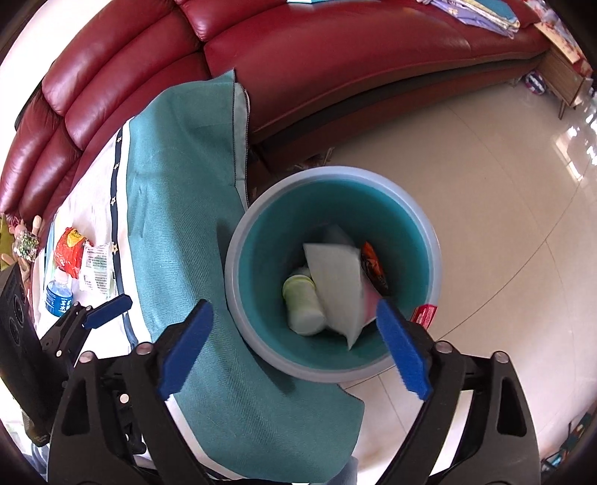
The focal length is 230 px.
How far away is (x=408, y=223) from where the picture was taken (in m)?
0.234

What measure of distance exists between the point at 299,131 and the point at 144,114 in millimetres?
349

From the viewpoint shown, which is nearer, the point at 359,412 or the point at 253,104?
the point at 359,412

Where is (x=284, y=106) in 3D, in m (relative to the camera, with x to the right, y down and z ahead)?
(-0.020, -0.268, 0.399)

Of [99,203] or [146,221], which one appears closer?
[146,221]

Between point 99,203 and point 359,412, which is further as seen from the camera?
point 99,203

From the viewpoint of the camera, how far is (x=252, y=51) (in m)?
0.397

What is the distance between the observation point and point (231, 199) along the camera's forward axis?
37.3cm

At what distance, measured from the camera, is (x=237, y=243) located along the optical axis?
0.846ft

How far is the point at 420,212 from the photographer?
21.4 centimetres

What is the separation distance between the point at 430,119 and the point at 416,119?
0.059 m

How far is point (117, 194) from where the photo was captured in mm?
279

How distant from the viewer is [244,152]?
16.27 inches

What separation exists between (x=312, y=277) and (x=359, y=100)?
428 millimetres

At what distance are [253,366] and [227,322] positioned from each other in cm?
5.0

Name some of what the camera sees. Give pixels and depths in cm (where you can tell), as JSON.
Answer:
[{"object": "pale tiled floor", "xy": [504, 193]}, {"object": "small blue-labelled bottle", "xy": [58, 295]}, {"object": "white cloth", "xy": [93, 209]}, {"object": "red sofa", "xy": [335, 56], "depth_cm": 35.6}, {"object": "red wrapper", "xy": [69, 250]}, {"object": "teal bin", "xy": [238, 268], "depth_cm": 25.7}]

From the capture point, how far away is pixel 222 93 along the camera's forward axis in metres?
0.363

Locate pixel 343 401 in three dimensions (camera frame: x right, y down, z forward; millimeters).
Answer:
(67, 225, 258)
